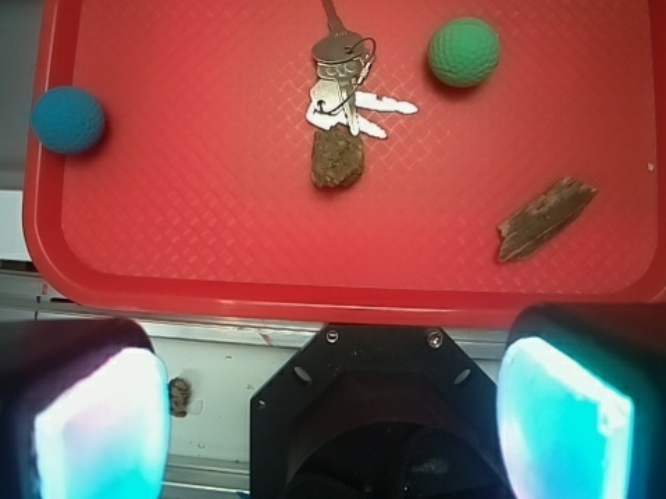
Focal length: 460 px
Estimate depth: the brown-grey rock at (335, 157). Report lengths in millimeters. Roughly 290 mm from the viewpoint.
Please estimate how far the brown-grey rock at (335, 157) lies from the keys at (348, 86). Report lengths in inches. It comes to 1.9 in.
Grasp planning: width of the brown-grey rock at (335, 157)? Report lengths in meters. Looks like 0.033 m.
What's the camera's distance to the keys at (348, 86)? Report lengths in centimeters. Depth: 30.1 cm.
